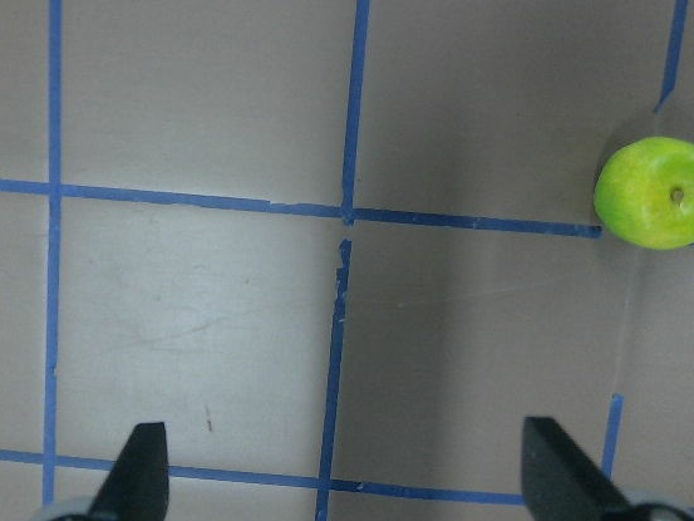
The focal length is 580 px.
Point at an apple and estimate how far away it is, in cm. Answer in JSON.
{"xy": [645, 183], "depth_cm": 41.0}
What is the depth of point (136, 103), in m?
0.46
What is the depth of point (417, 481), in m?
0.50
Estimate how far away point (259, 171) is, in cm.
46.5
